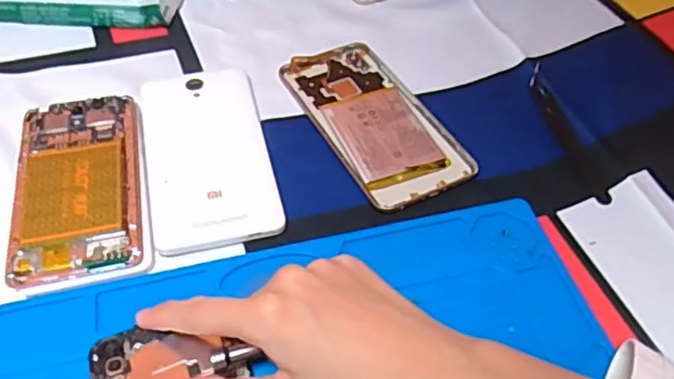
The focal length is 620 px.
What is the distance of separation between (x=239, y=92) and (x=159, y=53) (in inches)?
3.24

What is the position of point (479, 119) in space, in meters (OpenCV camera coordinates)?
(0.098, -0.048, 0.428)

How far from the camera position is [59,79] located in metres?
0.454

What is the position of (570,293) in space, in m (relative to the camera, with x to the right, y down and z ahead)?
(0.126, 0.056, 0.336)

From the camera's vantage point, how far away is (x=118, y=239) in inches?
13.64

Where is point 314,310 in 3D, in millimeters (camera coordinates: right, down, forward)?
(-10, 51, 263)

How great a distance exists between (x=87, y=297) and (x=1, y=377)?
5.4 centimetres

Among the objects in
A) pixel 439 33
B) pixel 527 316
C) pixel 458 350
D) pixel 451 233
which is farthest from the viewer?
pixel 439 33

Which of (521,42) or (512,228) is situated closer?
(512,228)

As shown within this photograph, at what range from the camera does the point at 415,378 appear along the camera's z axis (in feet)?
0.835

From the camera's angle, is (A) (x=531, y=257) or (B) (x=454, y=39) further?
(B) (x=454, y=39)

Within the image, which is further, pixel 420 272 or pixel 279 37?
pixel 279 37

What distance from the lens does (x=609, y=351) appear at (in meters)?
0.311

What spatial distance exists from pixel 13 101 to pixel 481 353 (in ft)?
1.191

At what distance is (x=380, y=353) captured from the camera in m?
0.258

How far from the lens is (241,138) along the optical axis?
40.7 cm

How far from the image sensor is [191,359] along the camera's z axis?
11.84 inches

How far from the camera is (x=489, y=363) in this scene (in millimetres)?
262

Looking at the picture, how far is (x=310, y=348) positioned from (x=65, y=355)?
141 millimetres

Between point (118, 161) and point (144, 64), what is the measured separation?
4.36 inches

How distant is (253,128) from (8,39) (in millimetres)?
240

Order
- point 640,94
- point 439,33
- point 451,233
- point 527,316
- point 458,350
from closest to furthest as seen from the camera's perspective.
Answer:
point 458,350 < point 527,316 < point 451,233 < point 640,94 < point 439,33

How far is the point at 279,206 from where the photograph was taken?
0.370 m
